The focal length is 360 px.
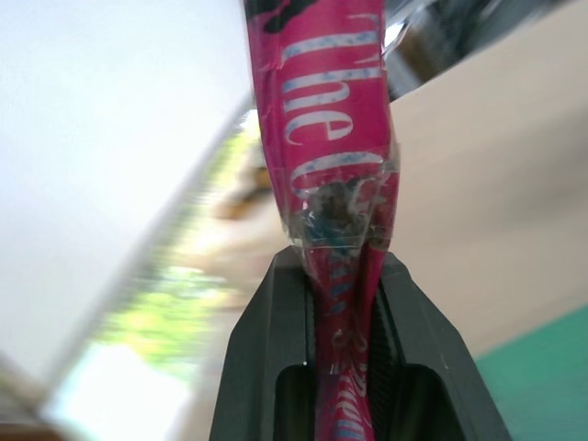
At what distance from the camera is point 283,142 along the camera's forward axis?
0.201 ft

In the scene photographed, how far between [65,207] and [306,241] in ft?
2.871

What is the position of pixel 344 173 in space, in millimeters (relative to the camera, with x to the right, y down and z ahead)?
(8, -8, 59)

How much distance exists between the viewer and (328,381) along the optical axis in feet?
0.236

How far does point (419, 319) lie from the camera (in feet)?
0.206

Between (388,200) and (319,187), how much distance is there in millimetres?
12

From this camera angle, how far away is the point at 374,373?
68 millimetres

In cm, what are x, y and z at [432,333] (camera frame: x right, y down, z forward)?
(2.3, 1.9, 6.1)

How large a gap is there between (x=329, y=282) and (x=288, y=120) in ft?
0.096

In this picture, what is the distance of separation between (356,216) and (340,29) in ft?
0.098

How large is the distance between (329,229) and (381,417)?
0.036 metres

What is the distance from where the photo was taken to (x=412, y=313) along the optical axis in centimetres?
6.3

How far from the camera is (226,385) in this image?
0.058 metres

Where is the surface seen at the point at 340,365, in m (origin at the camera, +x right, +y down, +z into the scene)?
(0.009, 0.028, 0.071)

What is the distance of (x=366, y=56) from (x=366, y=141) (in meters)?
0.014

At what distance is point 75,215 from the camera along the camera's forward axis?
2.602ft

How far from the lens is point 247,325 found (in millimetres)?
63

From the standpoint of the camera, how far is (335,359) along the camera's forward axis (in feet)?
0.231
